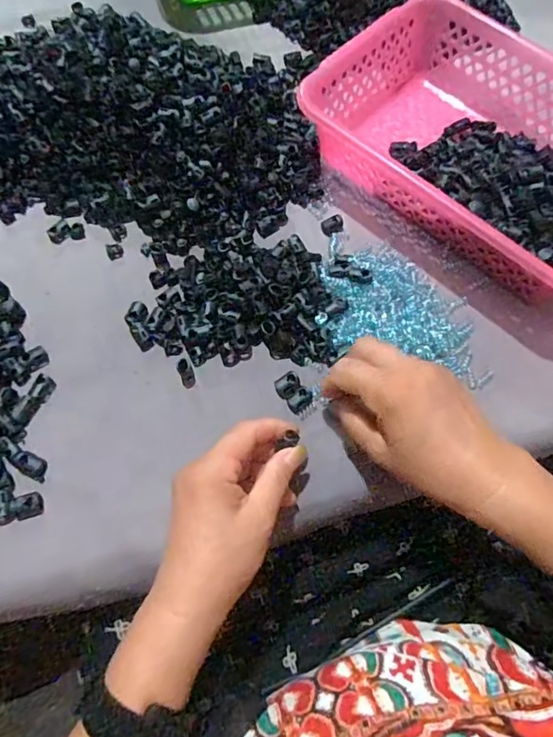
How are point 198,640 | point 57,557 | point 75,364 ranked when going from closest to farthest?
1. point 198,640
2. point 57,557
3. point 75,364

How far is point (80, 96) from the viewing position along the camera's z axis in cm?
44.1

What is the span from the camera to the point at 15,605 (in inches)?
14.35

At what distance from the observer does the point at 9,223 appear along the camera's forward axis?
0.466m

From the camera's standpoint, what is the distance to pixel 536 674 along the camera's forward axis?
1.081ft

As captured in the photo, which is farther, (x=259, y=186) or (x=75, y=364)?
(x=259, y=186)

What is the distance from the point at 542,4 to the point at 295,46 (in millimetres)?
312

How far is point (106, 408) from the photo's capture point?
40.7cm

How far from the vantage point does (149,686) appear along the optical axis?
0.284 m

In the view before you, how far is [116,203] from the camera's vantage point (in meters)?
0.461

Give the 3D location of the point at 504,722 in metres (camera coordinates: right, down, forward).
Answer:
(0.099, 0.152, 0.228)

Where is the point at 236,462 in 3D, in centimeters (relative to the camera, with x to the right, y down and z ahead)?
(-2.5, 5.8, 32.8)

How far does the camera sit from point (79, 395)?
410 millimetres

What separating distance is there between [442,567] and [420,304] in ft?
0.741

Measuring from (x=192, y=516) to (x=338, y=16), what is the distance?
54.6 cm

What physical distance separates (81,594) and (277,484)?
0.165 metres

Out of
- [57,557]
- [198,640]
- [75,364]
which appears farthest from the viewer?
[75,364]

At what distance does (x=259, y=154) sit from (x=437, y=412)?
295mm

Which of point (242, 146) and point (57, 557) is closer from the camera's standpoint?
point (57, 557)

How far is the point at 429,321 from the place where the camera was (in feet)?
1.406

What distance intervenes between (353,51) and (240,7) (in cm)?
21.8

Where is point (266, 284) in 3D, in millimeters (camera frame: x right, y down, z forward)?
(-8, -70, 417)

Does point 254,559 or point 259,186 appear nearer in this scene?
point 254,559
